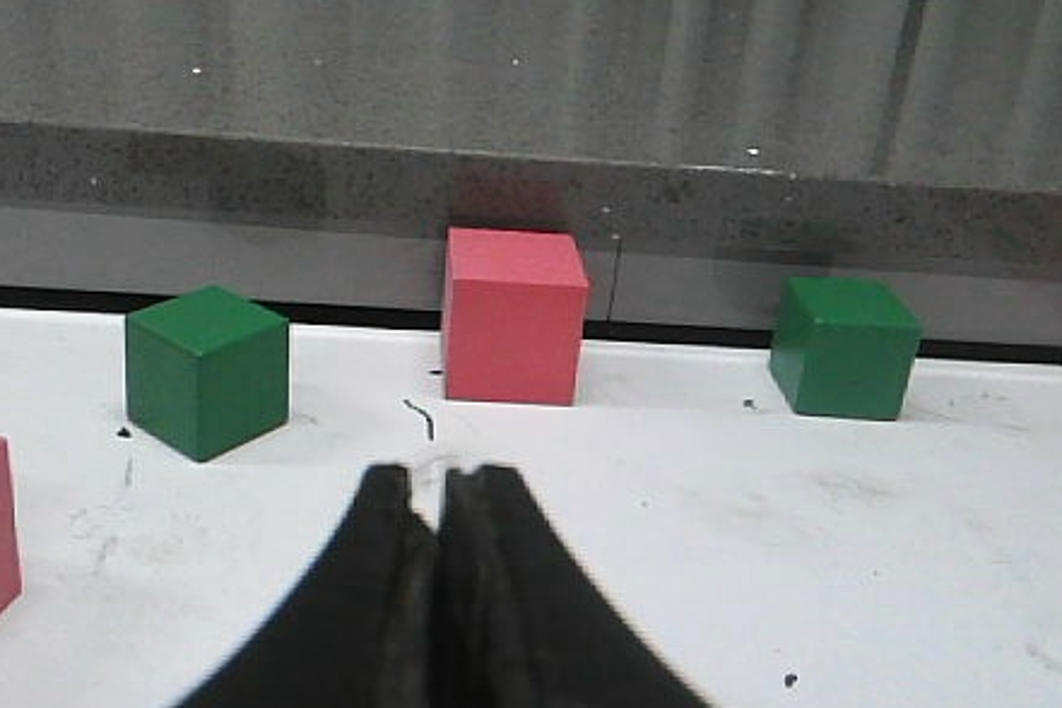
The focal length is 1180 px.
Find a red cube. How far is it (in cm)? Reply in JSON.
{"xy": [514, 297], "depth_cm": 50.6}
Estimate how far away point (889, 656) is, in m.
0.394
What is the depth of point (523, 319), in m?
0.511
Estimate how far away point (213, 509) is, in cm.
43.9
